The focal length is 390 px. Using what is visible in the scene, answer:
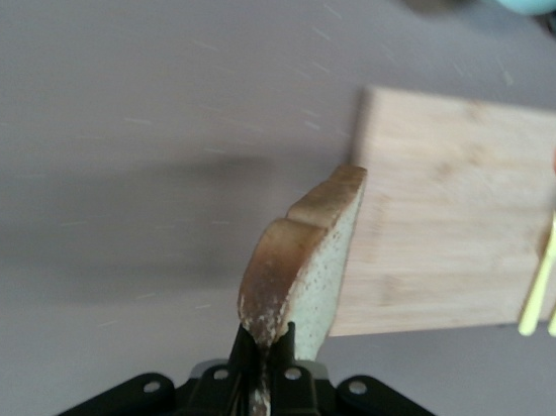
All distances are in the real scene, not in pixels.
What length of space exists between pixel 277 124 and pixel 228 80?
5.0cm

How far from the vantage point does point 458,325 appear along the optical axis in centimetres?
42.5

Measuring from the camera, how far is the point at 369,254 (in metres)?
0.359

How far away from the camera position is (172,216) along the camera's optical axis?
31.9cm

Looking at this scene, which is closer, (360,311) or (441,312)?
(360,311)

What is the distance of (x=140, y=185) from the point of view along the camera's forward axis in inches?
11.94

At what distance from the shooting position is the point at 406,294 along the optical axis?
38.8cm

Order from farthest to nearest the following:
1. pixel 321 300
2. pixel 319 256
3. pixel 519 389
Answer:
1. pixel 519 389
2. pixel 321 300
3. pixel 319 256

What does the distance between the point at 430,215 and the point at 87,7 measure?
12.41 inches

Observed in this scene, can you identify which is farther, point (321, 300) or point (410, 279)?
point (410, 279)

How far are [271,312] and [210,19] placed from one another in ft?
0.710

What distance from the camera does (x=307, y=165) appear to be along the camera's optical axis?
32.8 centimetres

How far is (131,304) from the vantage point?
13.40 inches

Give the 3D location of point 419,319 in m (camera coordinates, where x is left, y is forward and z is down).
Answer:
(-0.149, 0.406, 0.118)

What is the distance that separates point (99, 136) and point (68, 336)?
0.177 m

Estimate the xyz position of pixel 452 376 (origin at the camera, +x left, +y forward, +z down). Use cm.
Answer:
(-21.8, 47.8, 21.0)

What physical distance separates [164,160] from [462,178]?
0.261 meters

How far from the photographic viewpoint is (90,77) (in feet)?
0.879

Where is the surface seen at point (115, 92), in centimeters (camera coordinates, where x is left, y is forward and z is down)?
(11.3, 27.5, -8.1)

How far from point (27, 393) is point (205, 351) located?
0.505 feet

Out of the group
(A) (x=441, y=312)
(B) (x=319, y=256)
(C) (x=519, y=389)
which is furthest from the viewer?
(C) (x=519, y=389)

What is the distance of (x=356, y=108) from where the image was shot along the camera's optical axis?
1.043ft

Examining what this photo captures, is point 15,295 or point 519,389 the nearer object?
point 15,295
